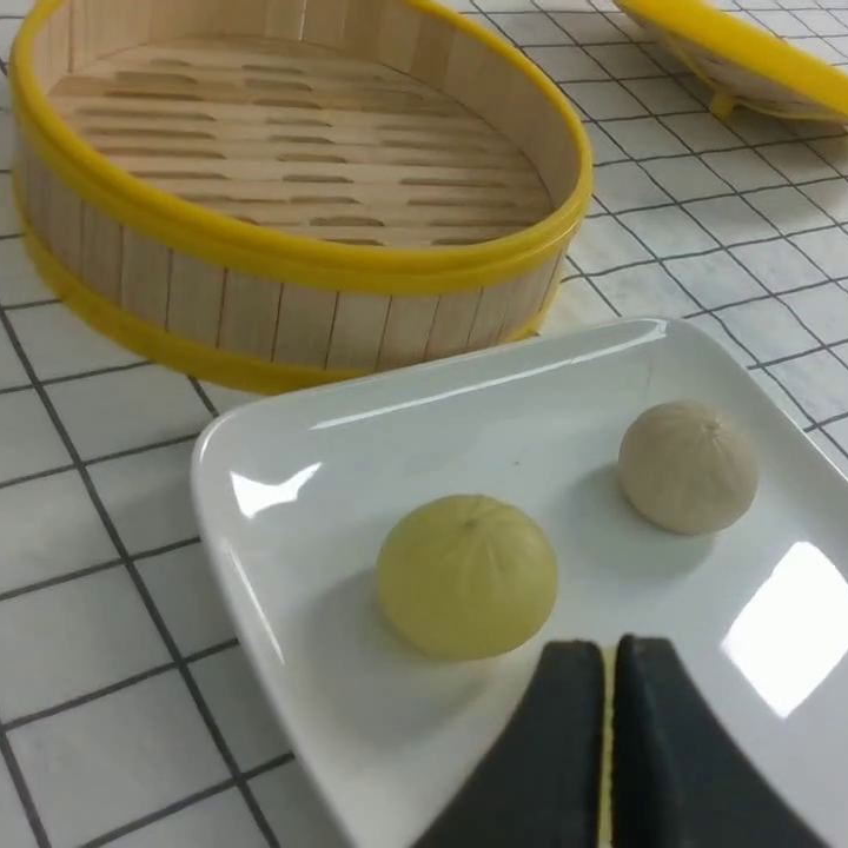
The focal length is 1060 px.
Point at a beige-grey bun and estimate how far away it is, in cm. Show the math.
Location: (689, 465)
Edge pixels: (636, 418), (738, 520)
Size in the image = √((738 - 636)² + (520 - 418)²) = 144 px
Real size ≈ 5.1 cm
Depth = focal length × real size / size in the image = 1060 × 5.1 / 144 = 37.5 cm
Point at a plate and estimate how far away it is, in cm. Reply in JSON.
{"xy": [337, 470], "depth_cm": 36.2}
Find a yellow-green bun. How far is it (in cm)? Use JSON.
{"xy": [468, 574], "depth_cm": 30.3}
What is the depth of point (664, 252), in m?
0.548
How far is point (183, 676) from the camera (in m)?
0.304
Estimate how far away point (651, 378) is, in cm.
44.5
